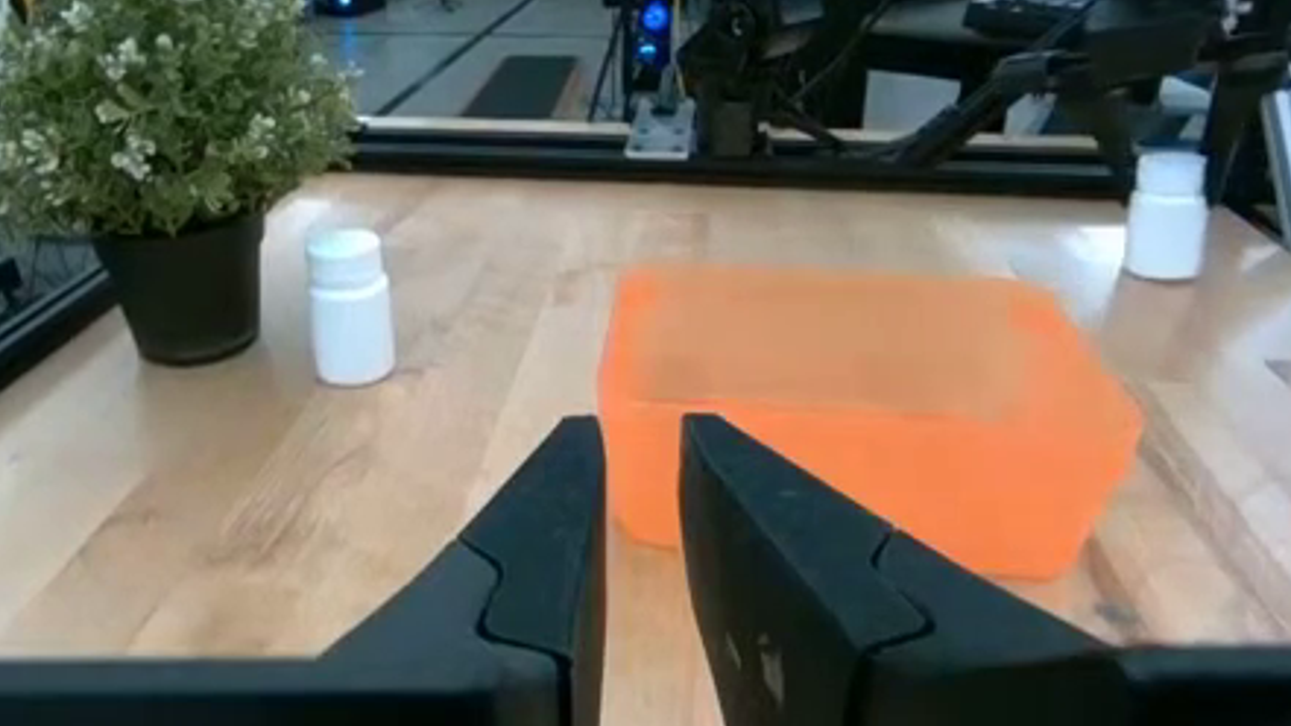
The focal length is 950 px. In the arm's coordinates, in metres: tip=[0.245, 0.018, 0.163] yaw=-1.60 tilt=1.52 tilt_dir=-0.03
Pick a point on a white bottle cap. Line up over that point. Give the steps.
White bottle cap: at (346, 250)
Spot straight below the gripper: below the image
Offset right in the image ≈ -0.106 m
Offset up in the image ≈ 0.319 m
Image right, in the arm's axes = (cos(yaw), sin(yaw)) = (cos(-1.60), sin(-1.60)) = (-0.029, -1.000)
Image up, in the arm's axes = (-sin(yaw), cos(yaw)) = (1.000, -0.029)
Move = offset right × image right + offset up × image up = -0.106 × (-0.029, -1.000) + 0.319 × (1.000, -0.029) = (0.322, 0.097) m
New position = tip + move = (0.245, 0.018) + (0.322, 0.097) = (0.567, 0.115) m
Length of the move = √(0.322² + 0.097²) = 0.336 m
Lined up before the move (within 0.02 m)? 0.336 ≥ 0.02, so no
